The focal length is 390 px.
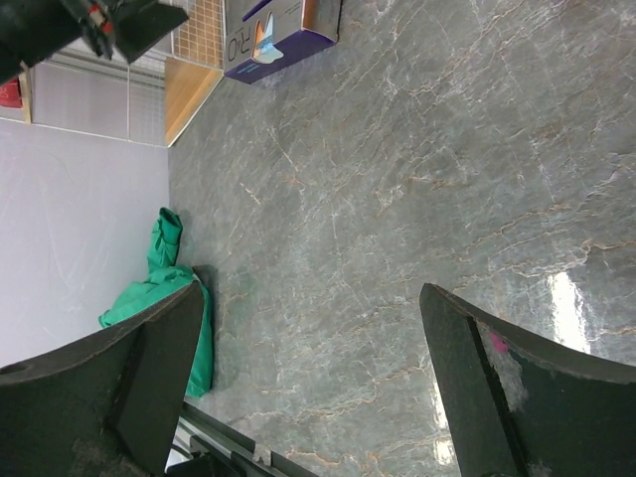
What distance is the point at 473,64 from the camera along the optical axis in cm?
25.1

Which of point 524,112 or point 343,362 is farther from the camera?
point 343,362

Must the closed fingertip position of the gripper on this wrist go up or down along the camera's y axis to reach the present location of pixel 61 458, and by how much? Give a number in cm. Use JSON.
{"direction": "down", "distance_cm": 1.8}

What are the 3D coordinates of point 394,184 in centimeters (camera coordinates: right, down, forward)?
(6.1, -4.3, 30.4)

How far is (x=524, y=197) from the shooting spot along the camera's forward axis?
0.731 ft

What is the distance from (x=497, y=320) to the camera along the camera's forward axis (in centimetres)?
10.5

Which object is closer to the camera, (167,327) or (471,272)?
(167,327)

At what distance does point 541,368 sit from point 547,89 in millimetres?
197

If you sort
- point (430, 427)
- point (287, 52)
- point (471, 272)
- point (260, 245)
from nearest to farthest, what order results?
point (471, 272), point (430, 427), point (287, 52), point (260, 245)

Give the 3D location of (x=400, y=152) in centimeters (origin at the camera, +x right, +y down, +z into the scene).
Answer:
(6.5, -6.7, 29.9)

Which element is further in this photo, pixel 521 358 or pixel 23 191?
pixel 23 191

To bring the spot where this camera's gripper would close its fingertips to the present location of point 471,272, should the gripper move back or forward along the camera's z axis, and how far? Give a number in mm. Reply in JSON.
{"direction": "forward", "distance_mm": 99}

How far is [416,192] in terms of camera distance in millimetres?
286

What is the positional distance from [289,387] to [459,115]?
31.6 cm

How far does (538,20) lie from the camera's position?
21.9cm

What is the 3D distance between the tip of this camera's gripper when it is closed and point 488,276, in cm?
14.1

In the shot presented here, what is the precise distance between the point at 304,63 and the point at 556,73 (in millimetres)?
265

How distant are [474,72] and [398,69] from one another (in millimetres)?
69

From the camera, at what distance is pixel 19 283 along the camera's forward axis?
70.0 centimetres

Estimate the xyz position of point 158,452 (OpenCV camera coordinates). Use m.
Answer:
(-0.044, 0.059, 0.106)

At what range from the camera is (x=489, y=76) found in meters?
0.242

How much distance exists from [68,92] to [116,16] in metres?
0.595

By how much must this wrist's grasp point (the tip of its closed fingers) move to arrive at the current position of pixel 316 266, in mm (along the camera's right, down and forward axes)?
(2, 6, 235)

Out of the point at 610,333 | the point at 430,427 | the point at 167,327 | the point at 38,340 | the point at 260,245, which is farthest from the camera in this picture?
the point at 38,340

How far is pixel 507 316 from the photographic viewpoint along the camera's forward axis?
0.229 metres

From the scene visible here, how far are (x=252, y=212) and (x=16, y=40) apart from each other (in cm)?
27.7

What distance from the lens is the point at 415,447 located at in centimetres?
28.0
